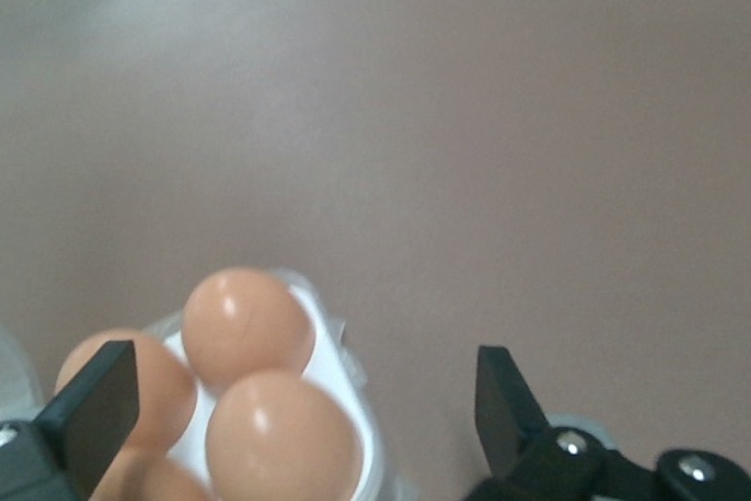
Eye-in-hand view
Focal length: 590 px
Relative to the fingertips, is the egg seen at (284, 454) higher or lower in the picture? The egg seen at (284, 454) is lower in the picture.
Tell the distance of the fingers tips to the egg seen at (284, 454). 2.2 centimetres, roughly.
